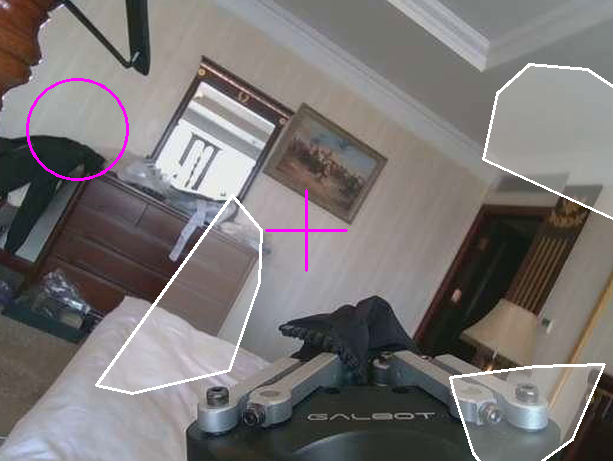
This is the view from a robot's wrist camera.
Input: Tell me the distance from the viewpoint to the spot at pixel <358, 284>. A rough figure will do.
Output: The camera is 3.8 m from the spot at pixel <358, 284>.
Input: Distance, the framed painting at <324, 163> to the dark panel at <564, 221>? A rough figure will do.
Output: Straight line: 1.8 m.
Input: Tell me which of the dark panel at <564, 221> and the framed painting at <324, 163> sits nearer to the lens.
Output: The dark panel sits closer.
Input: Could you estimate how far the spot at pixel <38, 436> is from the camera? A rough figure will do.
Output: Depth: 0.7 m.
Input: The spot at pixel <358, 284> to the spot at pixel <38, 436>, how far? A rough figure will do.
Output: Straight line: 3.2 m.
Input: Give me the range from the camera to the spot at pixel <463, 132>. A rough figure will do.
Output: Depth: 3.8 m.
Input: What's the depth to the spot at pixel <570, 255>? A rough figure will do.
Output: It's 2.8 m away.
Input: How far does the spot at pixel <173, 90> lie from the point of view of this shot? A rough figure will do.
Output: Approximately 3.3 m.
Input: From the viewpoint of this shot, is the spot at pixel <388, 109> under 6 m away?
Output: Yes.
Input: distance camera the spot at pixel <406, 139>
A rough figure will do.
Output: It's roughly 3.8 m from the lens.
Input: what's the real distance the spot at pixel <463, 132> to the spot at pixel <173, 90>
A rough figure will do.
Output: About 2.3 m, straight-line.
